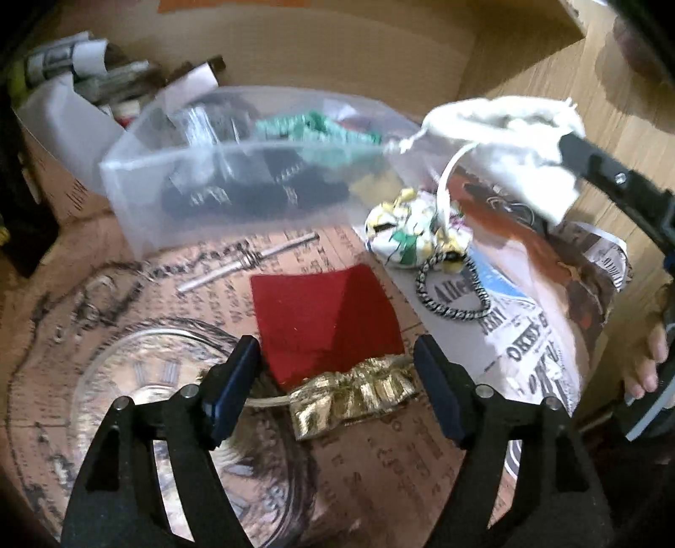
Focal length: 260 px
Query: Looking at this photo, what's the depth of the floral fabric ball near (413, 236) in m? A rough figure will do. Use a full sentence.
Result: From the lens, the floral fabric ball near (413, 236) is about 0.16 m away.
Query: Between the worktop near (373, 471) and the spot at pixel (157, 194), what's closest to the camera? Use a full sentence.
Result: Comparing the worktop near (373, 471) with the spot at pixel (157, 194), the nearer to the camera is the worktop near (373, 471).
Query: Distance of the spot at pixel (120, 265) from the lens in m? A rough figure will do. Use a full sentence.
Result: The spot at pixel (120, 265) lies at roughly 0.14 m from the camera.
